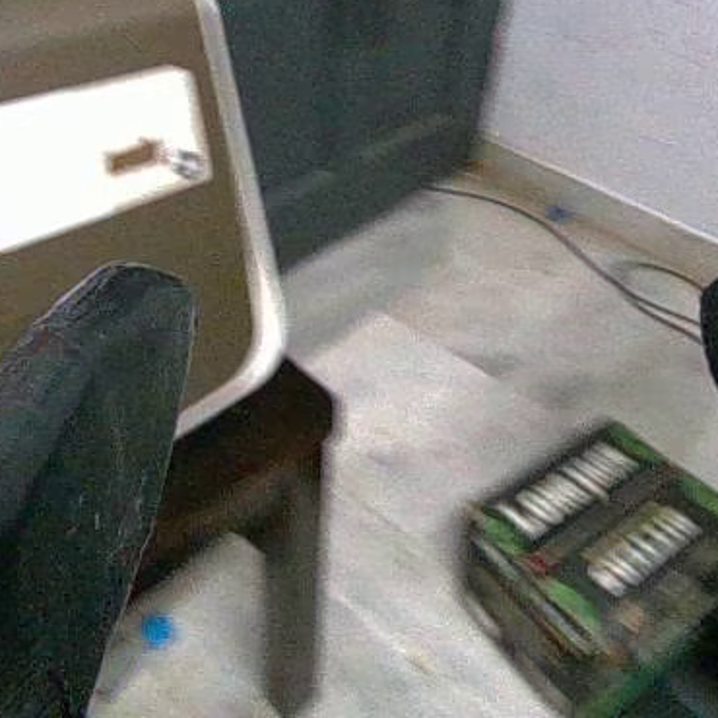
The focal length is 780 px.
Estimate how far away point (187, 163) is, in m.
0.362
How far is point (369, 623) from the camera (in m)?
0.818
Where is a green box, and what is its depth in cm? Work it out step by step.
Pixel: (596, 534)
Endpoints: (507, 649), (691, 476)
Span in the image = sqrt((691 - 507)^2 + (649 - 476)^2) = 253 px
Physical span ≈ 25.8 cm
Depth = focal length * physical span / span in the image = 780 * 25.8 / 253 = 79.5 cm
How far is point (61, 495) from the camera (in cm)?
6.5
